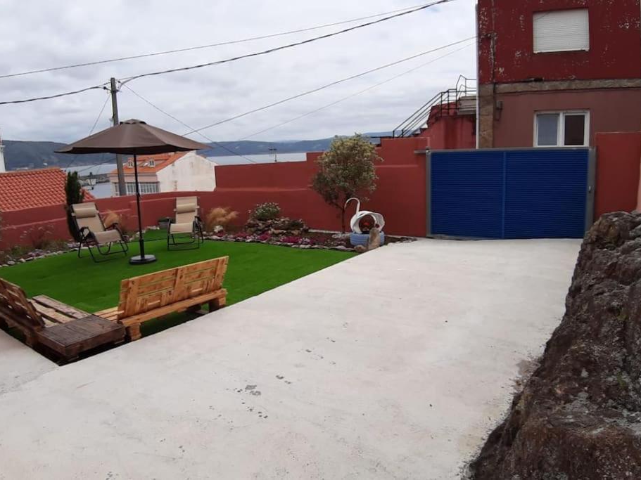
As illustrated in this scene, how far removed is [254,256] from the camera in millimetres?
8986

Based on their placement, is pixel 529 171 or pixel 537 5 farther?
pixel 537 5

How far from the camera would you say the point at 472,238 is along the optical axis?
1033 centimetres

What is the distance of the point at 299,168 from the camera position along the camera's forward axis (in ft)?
41.7

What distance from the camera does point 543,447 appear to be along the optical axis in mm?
1968

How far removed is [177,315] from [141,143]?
304 centimetres

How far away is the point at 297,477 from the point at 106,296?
4.69 metres

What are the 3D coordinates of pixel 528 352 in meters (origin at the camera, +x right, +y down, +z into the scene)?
(1.79, 0.97, 4.29)

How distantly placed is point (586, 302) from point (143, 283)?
3779 millimetres

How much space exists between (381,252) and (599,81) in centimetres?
776

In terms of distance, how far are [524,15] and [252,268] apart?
9853 mm

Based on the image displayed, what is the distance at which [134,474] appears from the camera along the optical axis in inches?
108

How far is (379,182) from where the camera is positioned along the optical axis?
11.2m

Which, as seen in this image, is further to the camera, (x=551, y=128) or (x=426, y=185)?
(x=551, y=128)

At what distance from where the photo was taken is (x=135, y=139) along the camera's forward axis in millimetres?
7538

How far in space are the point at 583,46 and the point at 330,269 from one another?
31.0ft

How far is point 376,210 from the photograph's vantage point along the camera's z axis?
1131 centimetres

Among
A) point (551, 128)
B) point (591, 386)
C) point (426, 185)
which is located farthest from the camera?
point (551, 128)

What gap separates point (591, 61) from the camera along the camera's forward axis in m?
12.2

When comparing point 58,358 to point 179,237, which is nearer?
point 58,358

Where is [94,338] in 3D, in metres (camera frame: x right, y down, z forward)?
(-2.02, 0.88, 4.50)

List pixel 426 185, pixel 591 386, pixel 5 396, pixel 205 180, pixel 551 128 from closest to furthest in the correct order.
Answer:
1. pixel 591 386
2. pixel 5 396
3. pixel 426 185
4. pixel 551 128
5. pixel 205 180

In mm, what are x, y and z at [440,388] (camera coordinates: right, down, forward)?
(883, 1094, 3663)
